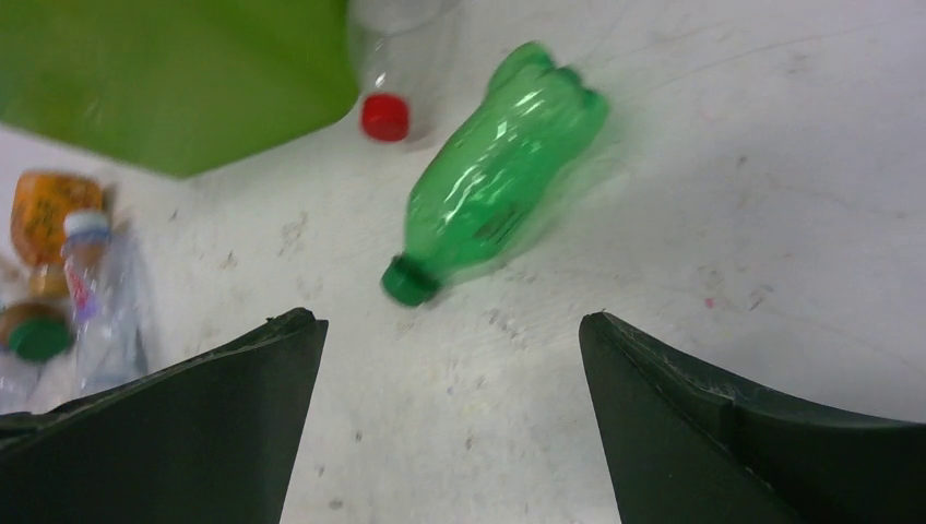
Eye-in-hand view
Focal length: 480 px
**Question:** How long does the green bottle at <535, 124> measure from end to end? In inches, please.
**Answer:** around 6.1in

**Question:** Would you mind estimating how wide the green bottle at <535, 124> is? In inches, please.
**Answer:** around 2.3in

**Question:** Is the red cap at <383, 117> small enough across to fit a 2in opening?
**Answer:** yes

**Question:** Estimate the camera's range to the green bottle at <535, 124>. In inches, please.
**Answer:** around 9.1in

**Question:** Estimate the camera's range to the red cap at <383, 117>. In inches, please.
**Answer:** around 11.6in

